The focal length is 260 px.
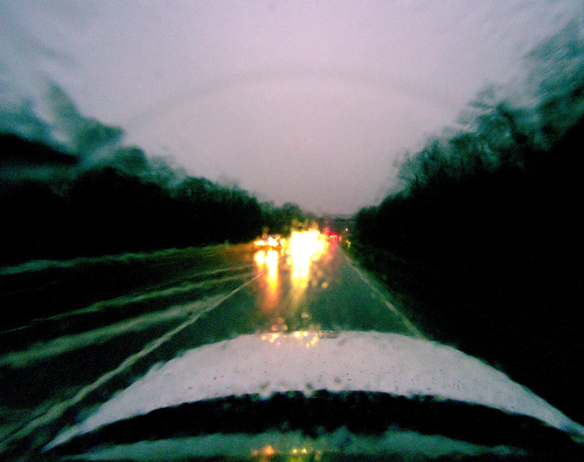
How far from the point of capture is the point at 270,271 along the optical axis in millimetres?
11482

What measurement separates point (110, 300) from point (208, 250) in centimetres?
1999

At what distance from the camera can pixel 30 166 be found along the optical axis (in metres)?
18.1

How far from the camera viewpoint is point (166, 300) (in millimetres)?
6868

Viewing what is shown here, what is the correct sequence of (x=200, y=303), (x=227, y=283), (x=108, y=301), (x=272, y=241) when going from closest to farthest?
(x=200, y=303)
(x=108, y=301)
(x=227, y=283)
(x=272, y=241)

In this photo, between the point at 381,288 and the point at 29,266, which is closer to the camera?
the point at 381,288

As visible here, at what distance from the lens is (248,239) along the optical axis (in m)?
45.2

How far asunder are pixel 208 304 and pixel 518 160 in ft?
34.2

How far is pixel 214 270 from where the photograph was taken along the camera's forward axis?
38.8ft

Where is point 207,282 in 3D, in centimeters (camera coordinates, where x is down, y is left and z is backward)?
(166, 272, -871)

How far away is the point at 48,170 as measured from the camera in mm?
18439

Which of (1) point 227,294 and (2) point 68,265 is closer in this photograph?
(1) point 227,294

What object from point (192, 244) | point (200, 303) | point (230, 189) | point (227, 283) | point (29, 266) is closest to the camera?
point (200, 303)

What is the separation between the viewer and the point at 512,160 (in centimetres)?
827

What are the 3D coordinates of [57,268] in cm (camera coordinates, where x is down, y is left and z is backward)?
(219, 1370, -1669)

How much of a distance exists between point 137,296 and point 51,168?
17.4 m

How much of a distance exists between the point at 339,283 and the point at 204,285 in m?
4.22

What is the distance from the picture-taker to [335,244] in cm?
3714

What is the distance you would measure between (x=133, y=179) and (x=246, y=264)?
16.5 m

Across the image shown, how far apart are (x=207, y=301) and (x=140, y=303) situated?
70.7 inches

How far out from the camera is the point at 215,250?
89.3 feet

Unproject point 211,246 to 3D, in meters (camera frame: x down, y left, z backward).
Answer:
(1.84, 9.62, -32.63)
